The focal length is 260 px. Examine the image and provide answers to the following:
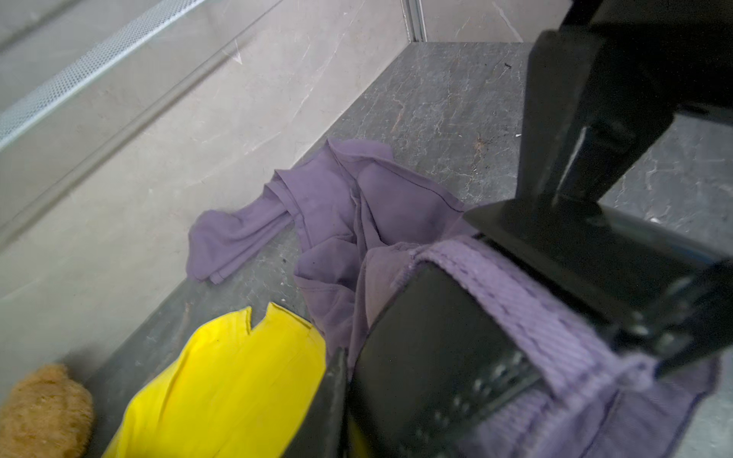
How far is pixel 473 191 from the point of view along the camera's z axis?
370 mm

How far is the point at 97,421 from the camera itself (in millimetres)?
394

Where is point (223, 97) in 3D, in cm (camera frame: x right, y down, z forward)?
(-25.3, -20.0, 45.3)

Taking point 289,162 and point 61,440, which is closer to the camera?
point 61,440

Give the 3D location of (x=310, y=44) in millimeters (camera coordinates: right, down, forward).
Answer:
(-113, -333, 524)

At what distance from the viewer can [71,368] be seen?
43.5cm

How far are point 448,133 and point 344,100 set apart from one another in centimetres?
29.3

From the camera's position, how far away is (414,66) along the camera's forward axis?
611 millimetres

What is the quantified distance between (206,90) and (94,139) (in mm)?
168

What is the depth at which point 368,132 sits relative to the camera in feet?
1.758

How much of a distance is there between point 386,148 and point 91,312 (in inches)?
22.26

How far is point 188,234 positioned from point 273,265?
19.6 cm

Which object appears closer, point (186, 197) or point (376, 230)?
point (376, 230)

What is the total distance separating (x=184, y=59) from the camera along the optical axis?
398 mm

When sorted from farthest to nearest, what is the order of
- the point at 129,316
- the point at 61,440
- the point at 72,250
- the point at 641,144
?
the point at 129,316 → the point at 72,250 → the point at 61,440 → the point at 641,144

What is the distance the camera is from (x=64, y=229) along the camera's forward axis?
376mm

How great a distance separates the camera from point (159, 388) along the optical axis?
363 millimetres
